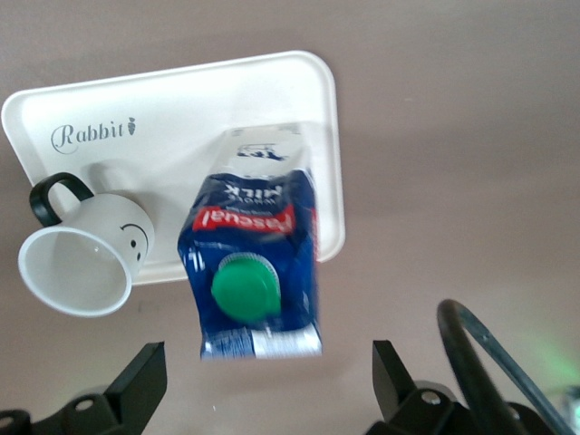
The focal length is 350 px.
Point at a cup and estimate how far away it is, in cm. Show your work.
Pixel: (79, 263)
Endpoints: (52, 308), (102, 194)
Apparent size = √((102 − 52)² + (308 − 194)²) = 124 px
Real size ≈ 11.6 cm
Distance = focal length × real size / apparent size = 350 × 11.6 / 124 = 32.7 cm
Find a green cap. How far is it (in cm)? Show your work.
Pixel: (246, 285)
Endpoints: (243, 253), (247, 321)
Apparent size = √((247 − 243)² + (321 − 253)²) = 68 px
Real size ≈ 3.7 cm
Distance = focal length × real size / apparent size = 350 × 3.7 / 68 = 19.0 cm
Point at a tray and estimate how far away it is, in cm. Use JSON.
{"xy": [138, 135], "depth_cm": 33.8}
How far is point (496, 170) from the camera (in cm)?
36.8
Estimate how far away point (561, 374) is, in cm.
51.8
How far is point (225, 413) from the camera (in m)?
0.54
